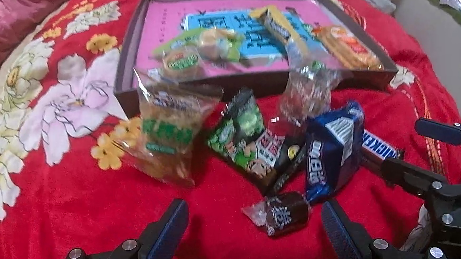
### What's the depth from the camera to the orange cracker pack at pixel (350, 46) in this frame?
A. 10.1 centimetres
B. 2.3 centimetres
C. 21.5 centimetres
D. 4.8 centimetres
C.

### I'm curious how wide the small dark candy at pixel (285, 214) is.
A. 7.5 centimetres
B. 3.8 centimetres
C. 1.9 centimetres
B.

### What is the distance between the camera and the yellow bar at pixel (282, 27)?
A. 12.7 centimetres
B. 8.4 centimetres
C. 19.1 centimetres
C.

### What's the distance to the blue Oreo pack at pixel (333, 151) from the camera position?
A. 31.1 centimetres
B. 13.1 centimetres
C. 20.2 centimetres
B.

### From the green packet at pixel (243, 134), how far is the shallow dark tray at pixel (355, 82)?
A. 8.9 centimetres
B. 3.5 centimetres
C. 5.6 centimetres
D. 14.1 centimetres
D.

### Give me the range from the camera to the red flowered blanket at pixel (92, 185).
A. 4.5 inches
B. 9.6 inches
A.

